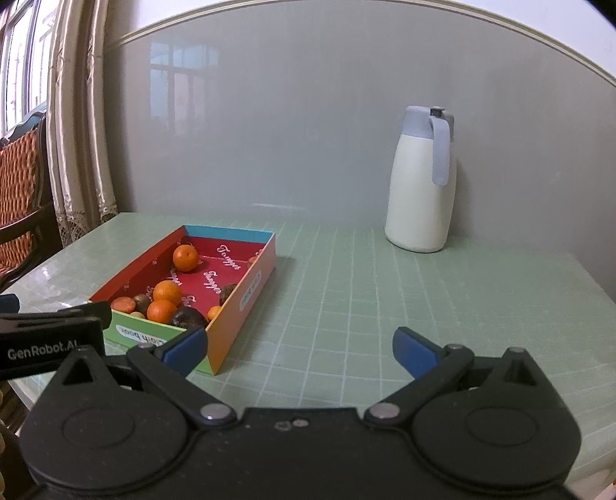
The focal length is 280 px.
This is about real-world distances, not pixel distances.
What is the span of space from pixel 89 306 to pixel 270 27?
0.62 metres

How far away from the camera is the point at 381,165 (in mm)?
544

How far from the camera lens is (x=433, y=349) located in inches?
3.72

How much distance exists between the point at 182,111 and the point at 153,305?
1.701 feet

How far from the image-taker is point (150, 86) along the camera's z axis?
1.825 feet

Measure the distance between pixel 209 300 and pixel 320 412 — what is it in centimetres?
32.4

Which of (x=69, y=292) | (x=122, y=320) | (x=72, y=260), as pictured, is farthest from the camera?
(x=72, y=260)

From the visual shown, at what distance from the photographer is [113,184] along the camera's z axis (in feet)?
2.28

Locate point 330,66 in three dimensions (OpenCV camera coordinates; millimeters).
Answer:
(57, -392, 472)

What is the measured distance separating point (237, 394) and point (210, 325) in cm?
6.8

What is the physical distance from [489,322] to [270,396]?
288 mm

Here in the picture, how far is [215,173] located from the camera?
2.068 ft

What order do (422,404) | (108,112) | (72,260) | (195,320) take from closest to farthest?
(422,404), (195,320), (72,260), (108,112)

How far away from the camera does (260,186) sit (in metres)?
0.62

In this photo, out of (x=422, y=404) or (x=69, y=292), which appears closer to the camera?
(x=422, y=404)

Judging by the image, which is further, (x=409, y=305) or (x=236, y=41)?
(x=236, y=41)

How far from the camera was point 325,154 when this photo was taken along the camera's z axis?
560 mm

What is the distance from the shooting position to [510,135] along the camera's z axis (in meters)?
0.44

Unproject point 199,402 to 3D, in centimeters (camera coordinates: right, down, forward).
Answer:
(-2.4, 3.3, 5.8)

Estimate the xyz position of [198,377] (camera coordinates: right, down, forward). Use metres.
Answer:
(-0.099, 0.111, 0.248)

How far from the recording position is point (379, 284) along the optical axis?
1.312 feet

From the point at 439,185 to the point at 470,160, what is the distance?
0.17m

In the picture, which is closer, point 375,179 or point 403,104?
point 403,104
